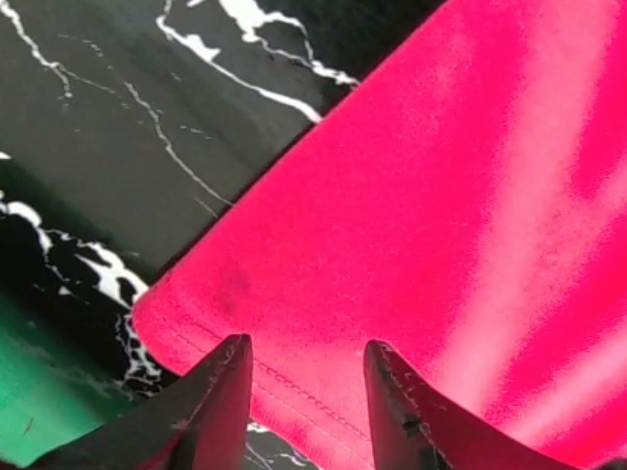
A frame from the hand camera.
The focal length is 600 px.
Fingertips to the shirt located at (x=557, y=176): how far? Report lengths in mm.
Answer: 70 mm
